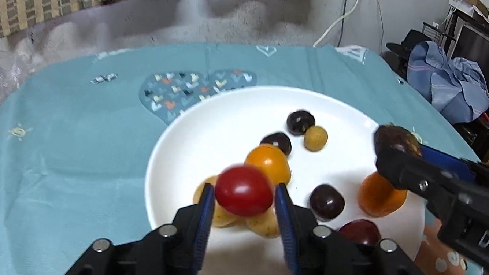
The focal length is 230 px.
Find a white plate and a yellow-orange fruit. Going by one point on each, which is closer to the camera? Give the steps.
White plate: pixel (229, 133), depth ≈ 24.3 cm
Yellow-orange fruit: pixel (268, 160), depth ≈ 18.0 cm
Depths: 18.0 < 24.3
Answer: yellow-orange fruit
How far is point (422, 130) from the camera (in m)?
0.27
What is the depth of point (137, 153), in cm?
22.2
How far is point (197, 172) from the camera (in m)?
0.20
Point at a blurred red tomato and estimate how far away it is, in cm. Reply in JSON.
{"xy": [244, 195], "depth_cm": 10.9}
